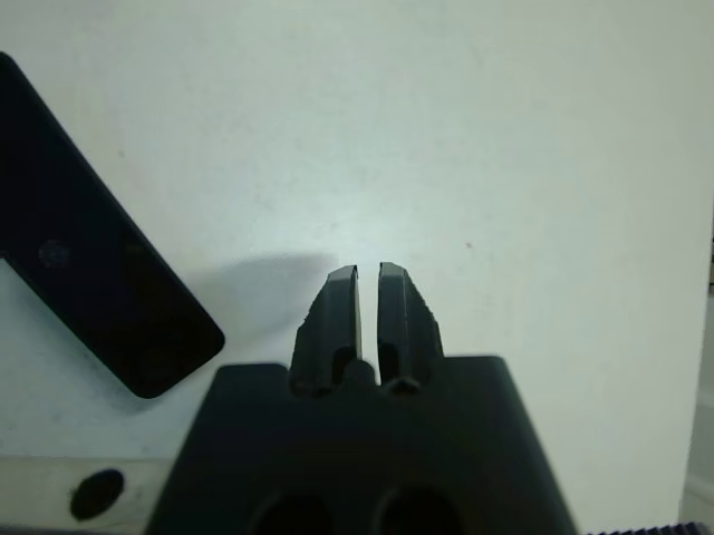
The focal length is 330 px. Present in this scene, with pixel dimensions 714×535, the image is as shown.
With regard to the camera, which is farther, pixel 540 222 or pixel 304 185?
pixel 540 222

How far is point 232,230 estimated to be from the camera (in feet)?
0.375

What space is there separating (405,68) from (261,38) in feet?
0.200

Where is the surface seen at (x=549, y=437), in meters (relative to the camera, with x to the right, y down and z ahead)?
(0.133, 0.112, 0.243)

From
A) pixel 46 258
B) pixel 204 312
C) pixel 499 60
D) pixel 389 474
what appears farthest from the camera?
pixel 499 60

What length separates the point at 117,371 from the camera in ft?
0.313

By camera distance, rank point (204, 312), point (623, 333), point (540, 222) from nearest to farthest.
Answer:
point (204, 312) < point (540, 222) < point (623, 333)

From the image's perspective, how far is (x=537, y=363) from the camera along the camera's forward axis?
0.730 ft

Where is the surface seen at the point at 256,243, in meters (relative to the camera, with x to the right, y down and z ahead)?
(-0.040, -0.015, 0.119)

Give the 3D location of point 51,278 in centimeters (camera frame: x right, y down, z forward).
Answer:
(-8.2, -0.2, 8.5)

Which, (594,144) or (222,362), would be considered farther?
(594,144)

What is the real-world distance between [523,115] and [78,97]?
196 millimetres

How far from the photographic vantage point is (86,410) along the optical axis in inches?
3.90

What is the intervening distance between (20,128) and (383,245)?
117 millimetres

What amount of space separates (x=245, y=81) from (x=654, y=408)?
470mm

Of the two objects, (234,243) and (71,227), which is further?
(234,243)

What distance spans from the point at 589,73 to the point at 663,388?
343 millimetres

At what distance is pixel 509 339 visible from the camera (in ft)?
0.666

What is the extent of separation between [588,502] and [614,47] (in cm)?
37.0

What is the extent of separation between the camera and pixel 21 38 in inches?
3.17

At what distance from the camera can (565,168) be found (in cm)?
21.0

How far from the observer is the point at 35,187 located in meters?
0.080

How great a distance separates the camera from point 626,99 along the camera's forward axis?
0.240 m
